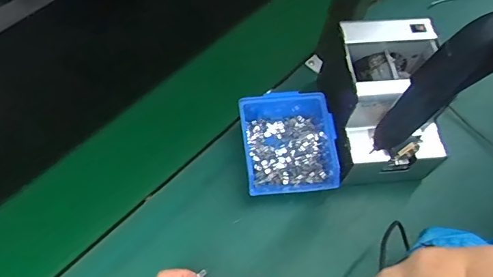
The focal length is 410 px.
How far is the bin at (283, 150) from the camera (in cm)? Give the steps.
Opposite edges: (284, 92), (296, 193)
Physical size ≈ 14.4 cm
Apparent size = √((296 - 284)² + (193 - 92)²) = 102 px
Distance from the camera = focal length · physical size / apparent size = 410 · 14.4 / 102 = 57.9 cm
